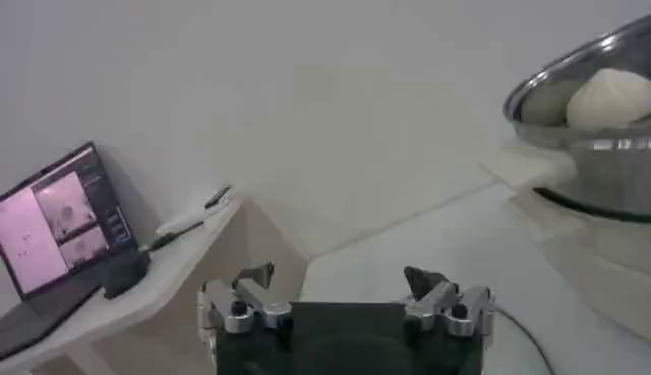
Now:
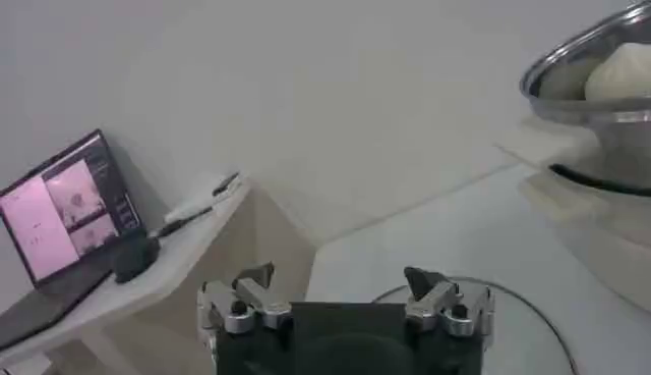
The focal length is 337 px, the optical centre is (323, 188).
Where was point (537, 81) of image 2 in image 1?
[520, 104]
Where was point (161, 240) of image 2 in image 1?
[152, 254]
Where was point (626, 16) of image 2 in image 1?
[601, 44]
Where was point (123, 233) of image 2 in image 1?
[114, 247]
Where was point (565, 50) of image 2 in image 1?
[545, 74]
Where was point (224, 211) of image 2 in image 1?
[215, 225]
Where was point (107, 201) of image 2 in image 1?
[98, 214]
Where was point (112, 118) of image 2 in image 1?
[105, 131]
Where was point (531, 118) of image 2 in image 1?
[514, 140]
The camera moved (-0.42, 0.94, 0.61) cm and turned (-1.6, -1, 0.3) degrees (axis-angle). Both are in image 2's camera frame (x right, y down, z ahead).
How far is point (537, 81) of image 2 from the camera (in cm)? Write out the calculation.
Match in image 1: (520, 104)
Lens distortion: small
Corrected for the turn = (520, 104) rotated by (1.6, 1, -0.3) degrees = (529, 92)
Disparity in y = 92 - 81 = 11 px
Pixels from centre = 92 - 188 = -96 px
Depth = (focal length * move down - pixels from centre * move ahead) / disparity = (337 * 0.94 - (-96) * 0.61) / 11 = (316.78 - (-58.56)) / 11 = 375.34 / 11 = 34.1 cm
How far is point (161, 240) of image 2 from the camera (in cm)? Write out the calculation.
Match in image 1: (152, 254)
Lens distortion: small
Corrected for the turn = (152, 254) rotated by (1.6, 1, -0.3) degrees = (160, 245)
Disparity in y = 245 - 240 = 5 px, too small to triangulate
Estimated depth ≈ 60.9 cm
